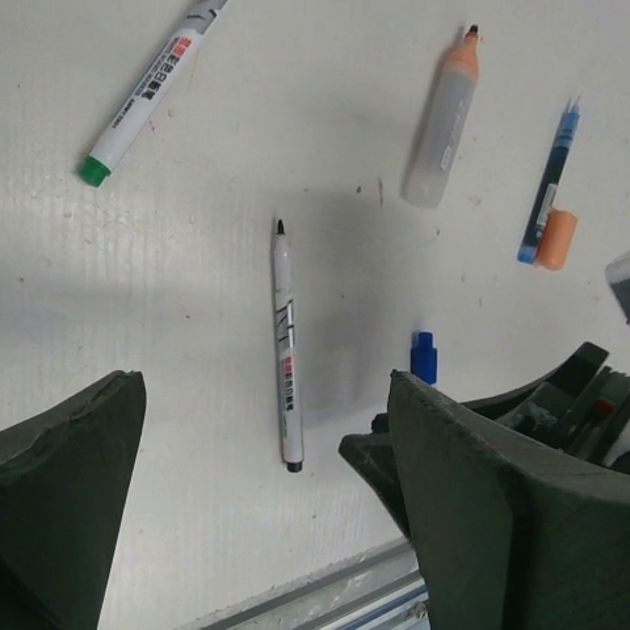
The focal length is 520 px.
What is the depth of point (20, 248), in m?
0.19
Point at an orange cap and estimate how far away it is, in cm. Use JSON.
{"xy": [561, 229], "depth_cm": 36.6}
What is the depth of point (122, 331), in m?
0.22
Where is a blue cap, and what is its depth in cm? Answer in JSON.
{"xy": [424, 353], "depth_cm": 31.9}
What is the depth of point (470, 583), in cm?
8.8
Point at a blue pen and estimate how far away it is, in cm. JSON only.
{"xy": [570, 118], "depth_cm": 36.4}
